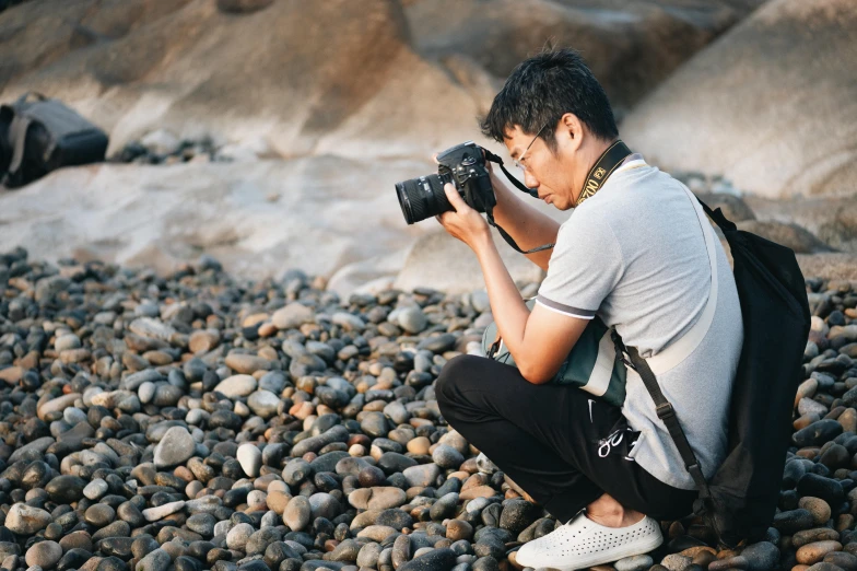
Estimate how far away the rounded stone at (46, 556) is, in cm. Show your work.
Edges: (25, 554), (62, 554)
True size ≈ 10.9 cm
Size in pixels = 62 - 25 = 37 px
Focal length ≈ 870 px
Depth = focal length · true size / size in pixels = 870 · 10.9 / 37 = 256.3 cm
